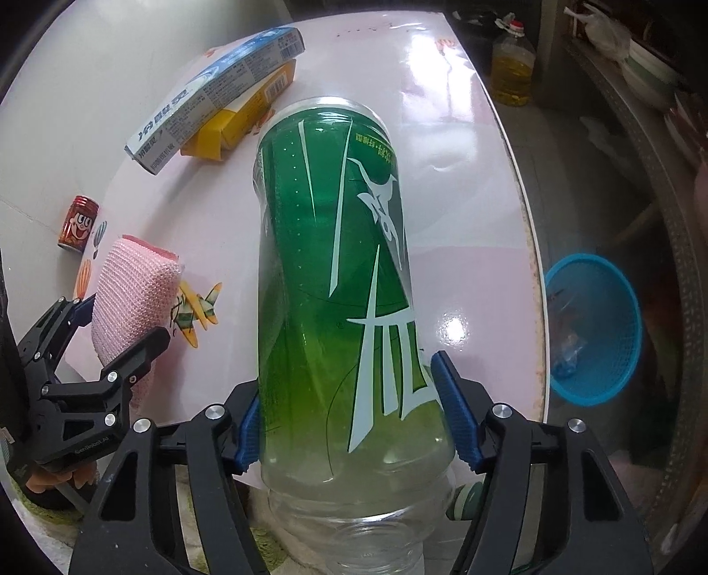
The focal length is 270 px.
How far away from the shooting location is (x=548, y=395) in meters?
0.100

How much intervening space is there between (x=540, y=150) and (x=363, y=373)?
2.941 feet

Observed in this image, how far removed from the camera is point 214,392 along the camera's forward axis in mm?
134

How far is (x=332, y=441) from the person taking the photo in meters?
0.067

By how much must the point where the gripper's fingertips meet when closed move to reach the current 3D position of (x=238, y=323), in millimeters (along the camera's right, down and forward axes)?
(-71, -19, 11)

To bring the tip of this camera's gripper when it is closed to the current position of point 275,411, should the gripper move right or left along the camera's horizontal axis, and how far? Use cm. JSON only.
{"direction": "left", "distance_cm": 2.8}

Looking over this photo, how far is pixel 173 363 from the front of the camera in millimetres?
145

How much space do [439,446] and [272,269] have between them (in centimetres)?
8.1

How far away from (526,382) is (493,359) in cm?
2.1

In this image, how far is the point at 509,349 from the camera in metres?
0.110

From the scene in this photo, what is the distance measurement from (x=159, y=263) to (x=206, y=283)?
0.034m

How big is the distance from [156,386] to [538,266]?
253mm

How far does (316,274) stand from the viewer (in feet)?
0.270

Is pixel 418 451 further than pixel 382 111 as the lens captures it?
No

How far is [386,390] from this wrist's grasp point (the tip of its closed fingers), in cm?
5.5

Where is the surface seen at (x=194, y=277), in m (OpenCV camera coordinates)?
(-0.111, -0.010, 0.156)

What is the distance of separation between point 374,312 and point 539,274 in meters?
0.092

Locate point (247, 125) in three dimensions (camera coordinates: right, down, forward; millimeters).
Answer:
(-100, -145, 188)

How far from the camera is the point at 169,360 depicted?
0.481ft

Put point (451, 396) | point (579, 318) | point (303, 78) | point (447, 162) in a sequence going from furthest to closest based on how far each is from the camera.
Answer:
1. point (579, 318)
2. point (303, 78)
3. point (447, 162)
4. point (451, 396)

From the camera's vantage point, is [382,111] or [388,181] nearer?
[388,181]

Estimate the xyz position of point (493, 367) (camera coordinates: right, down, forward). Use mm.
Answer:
(59, 34, 109)

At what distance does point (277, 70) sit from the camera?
0.179m

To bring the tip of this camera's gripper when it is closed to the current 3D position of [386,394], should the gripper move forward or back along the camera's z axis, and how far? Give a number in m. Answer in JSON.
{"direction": "back", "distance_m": 0.055}

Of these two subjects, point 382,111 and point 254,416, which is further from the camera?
point 382,111

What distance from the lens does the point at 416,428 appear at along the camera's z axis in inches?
2.87

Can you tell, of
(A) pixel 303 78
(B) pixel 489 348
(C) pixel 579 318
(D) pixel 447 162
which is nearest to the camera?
(B) pixel 489 348
